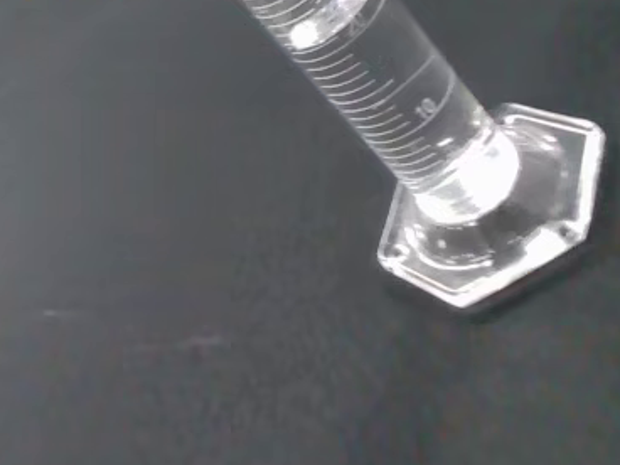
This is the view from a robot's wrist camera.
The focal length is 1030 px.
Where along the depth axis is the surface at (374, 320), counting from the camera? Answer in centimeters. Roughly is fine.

27 centimeters

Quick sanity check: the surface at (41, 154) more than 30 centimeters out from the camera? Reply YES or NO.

YES

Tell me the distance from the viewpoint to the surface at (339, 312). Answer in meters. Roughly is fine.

0.28 meters

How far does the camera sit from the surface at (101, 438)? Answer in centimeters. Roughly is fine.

31 centimeters

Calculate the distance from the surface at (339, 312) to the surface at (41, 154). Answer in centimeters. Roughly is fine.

24 centimeters

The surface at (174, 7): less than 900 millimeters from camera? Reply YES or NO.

YES

